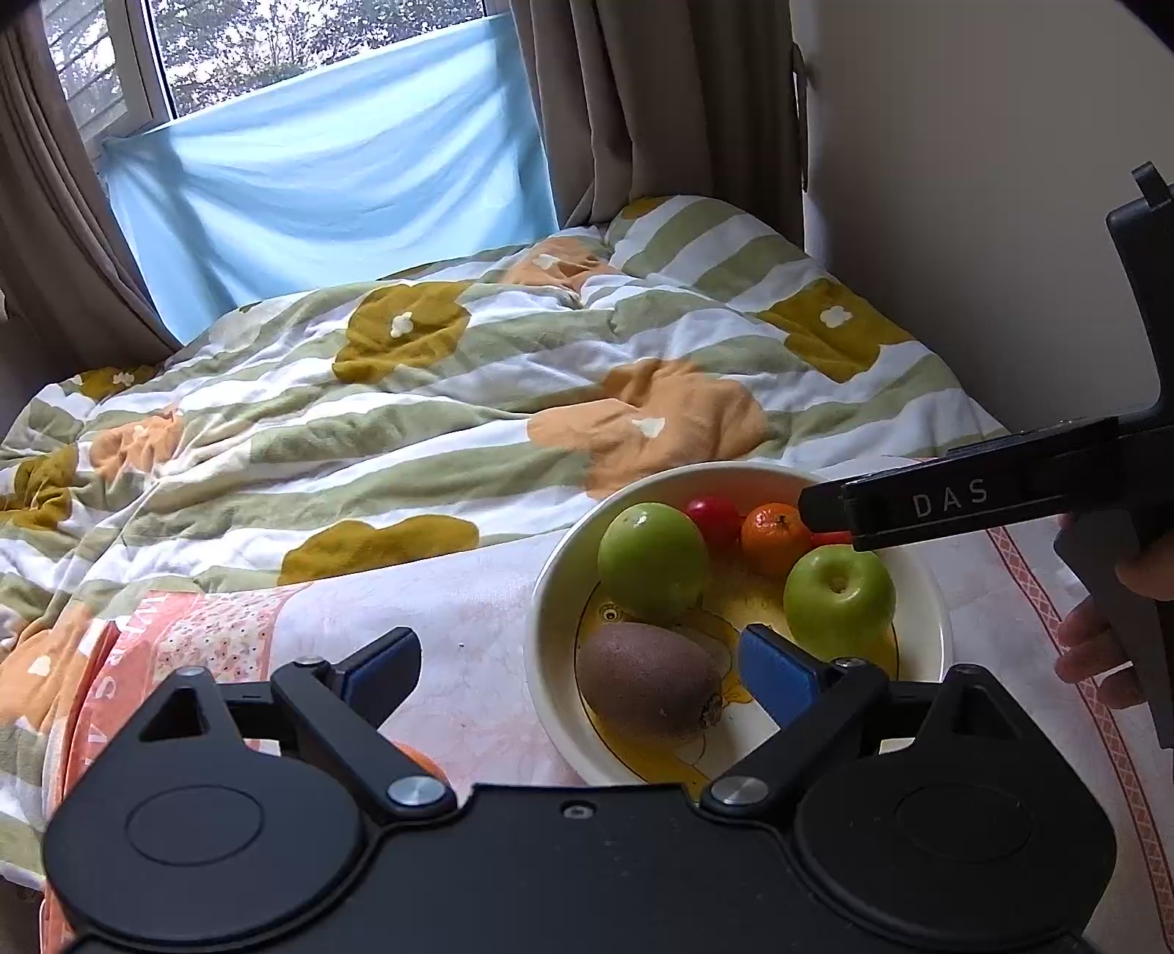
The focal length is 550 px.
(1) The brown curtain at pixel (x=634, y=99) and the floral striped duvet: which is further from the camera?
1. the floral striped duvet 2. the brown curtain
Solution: 2
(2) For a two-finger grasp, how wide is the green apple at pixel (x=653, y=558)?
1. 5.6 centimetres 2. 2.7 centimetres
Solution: 1
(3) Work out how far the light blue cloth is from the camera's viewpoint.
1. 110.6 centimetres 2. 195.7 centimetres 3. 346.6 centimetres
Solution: 1
